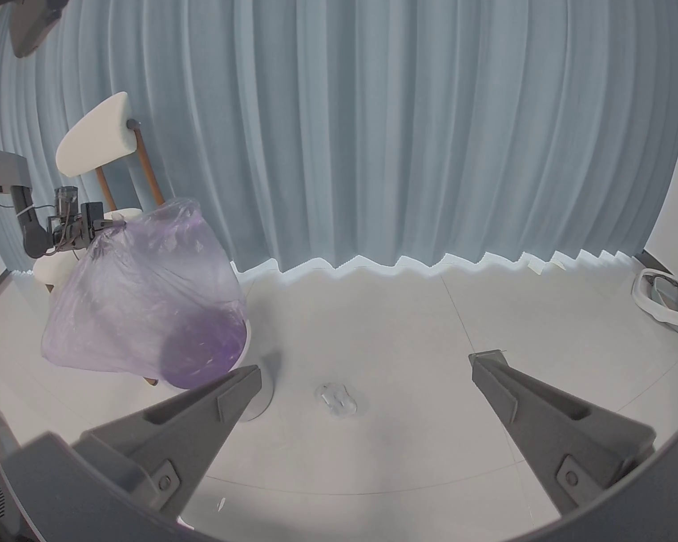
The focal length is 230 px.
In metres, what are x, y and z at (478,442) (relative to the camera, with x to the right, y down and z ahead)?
(0.313, 0.416, 0.408)

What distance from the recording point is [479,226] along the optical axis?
786mm

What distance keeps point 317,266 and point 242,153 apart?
0.547 m

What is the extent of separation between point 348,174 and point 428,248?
421 mm

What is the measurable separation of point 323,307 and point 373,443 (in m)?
0.472

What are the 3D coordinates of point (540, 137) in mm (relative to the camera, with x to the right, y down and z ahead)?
(688, -462, 527)

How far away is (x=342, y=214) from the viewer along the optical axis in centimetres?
82.4

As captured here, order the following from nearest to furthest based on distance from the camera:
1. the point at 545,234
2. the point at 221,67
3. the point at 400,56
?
the point at 400,56
the point at 221,67
the point at 545,234

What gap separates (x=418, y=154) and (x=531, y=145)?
42.2cm

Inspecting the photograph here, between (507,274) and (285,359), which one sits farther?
(507,274)

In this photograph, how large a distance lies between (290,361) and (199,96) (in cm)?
86.8

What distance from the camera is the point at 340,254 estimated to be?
3.015ft

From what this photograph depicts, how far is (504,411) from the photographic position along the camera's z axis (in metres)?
0.066

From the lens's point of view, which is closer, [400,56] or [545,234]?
[400,56]

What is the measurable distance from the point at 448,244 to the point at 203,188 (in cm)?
101.5

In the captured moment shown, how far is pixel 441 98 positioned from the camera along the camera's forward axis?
0.535 metres

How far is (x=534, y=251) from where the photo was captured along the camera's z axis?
2.669 ft

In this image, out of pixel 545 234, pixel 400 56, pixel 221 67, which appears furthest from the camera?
pixel 545 234

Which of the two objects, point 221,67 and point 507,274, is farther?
point 507,274

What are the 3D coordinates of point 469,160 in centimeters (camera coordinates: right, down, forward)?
(44.0, -38.0, 65.4)

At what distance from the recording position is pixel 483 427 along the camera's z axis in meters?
0.432

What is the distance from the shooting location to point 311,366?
0.646 m

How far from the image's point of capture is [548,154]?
55.0cm
